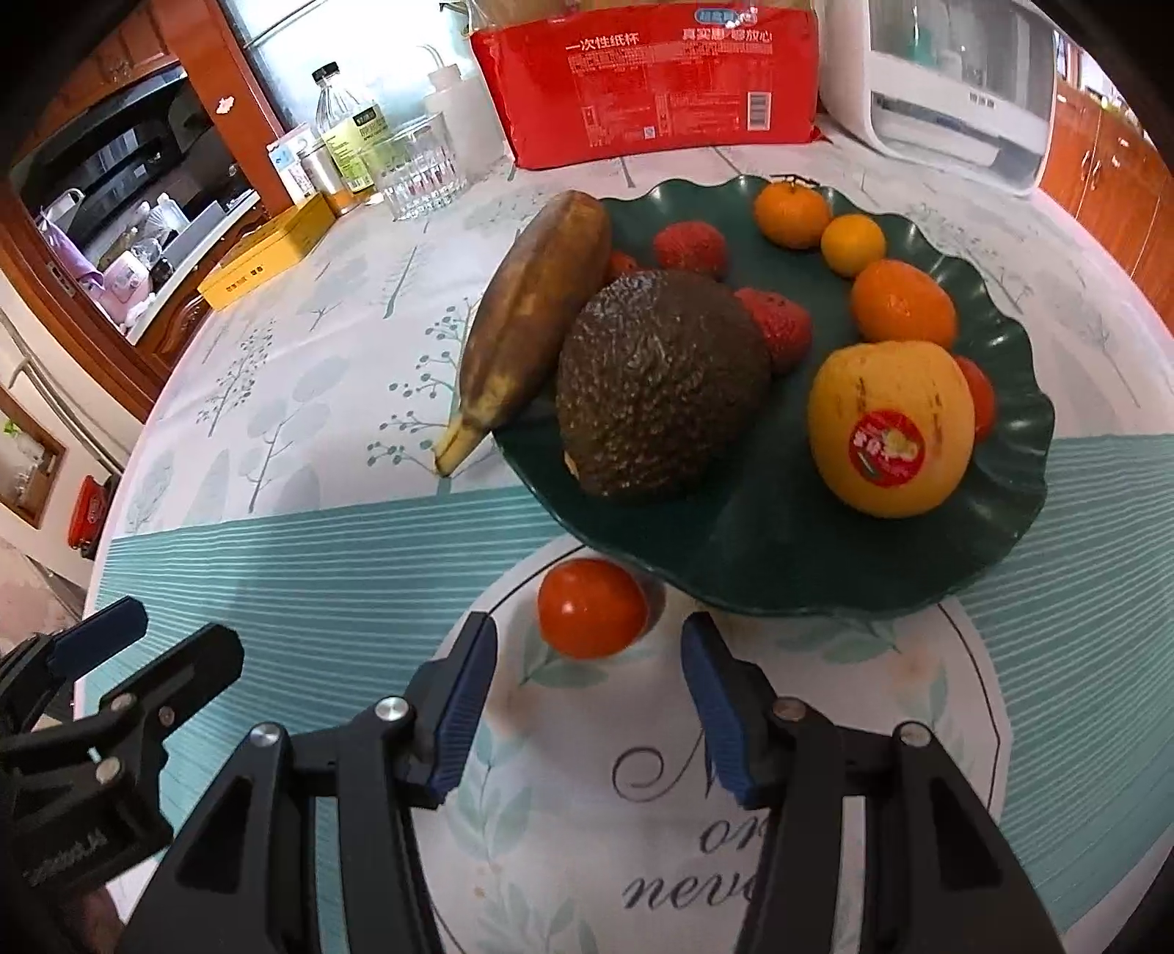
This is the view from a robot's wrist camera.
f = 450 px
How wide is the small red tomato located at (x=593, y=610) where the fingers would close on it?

It's about 2.9 cm across.

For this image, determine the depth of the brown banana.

Its depth is about 12.5 cm.

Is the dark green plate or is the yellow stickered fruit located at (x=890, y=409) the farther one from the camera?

It's the dark green plate.

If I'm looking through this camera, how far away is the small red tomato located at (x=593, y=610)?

The depth is 11.3 cm.

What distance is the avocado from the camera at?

Maybe 10.3 cm.

